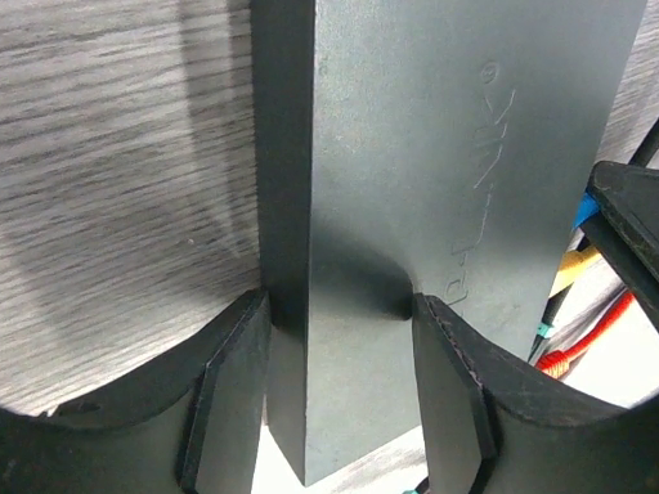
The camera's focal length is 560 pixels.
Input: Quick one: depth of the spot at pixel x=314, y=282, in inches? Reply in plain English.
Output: The spot at pixel x=314, y=282 lies at roughly 5.0 in from the camera.
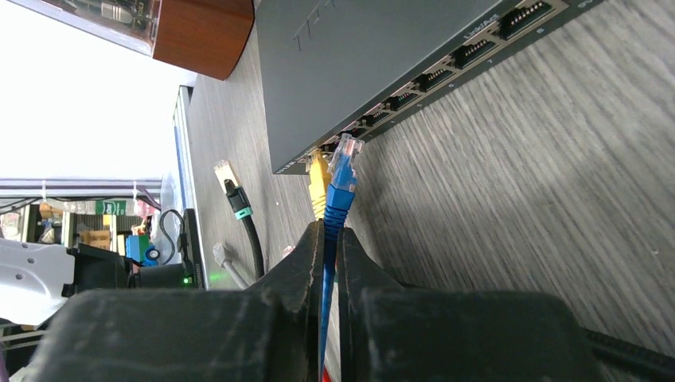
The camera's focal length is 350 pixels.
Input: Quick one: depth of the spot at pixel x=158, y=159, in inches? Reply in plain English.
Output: The spot at pixel x=158, y=159 lies at roughly 27.3 in from the camera.
